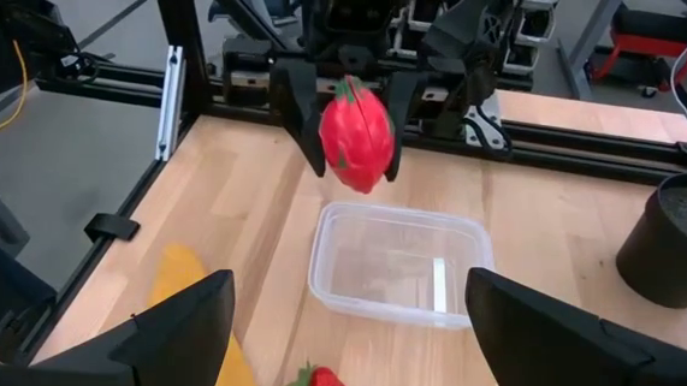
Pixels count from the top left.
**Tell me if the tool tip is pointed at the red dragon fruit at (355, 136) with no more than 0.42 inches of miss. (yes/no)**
no

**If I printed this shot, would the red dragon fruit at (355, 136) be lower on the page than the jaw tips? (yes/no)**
no

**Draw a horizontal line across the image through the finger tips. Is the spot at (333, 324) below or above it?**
below

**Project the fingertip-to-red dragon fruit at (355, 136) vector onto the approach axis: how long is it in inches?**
5.5 inches

